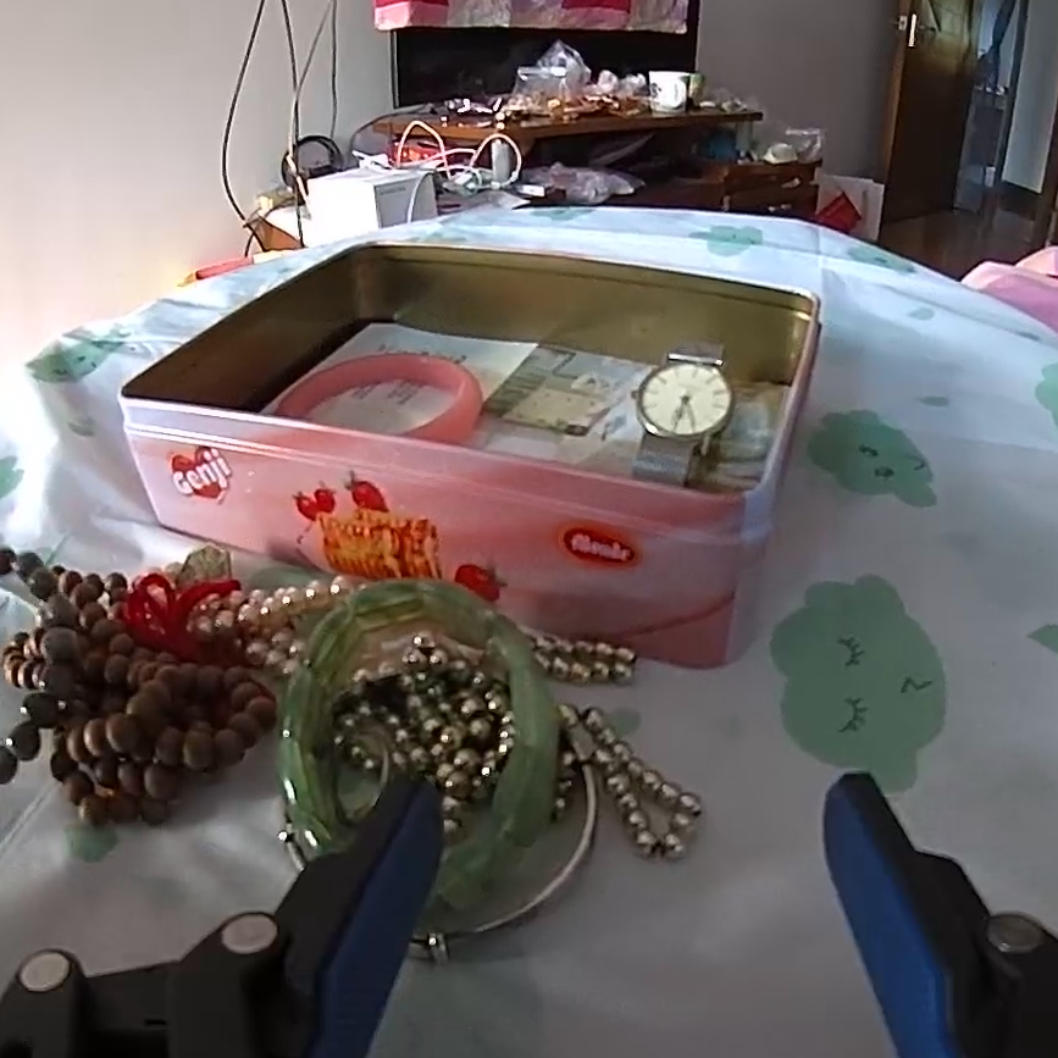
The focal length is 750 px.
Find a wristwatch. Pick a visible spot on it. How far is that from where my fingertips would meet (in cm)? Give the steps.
Where the fingertips would meet: at (632, 799), depth ~ 12.9 cm
Wristwatch: at (686, 398), depth ~ 23.2 cm
Forward = object depth - fingertip depth = 23.2 - 12.9 = 10.3 cm
Right of the fingertips ~ 1.8 cm
Down from the fingertips ~ -9.8 cm
Total distance = sqrt(forward**2 + right**2 + down**2) = sqrt(10.3**2 + 1.8**2 + (-9.8)**2) = 14.3 cm
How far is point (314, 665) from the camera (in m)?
0.144
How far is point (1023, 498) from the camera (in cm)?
22.8
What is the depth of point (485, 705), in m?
0.149
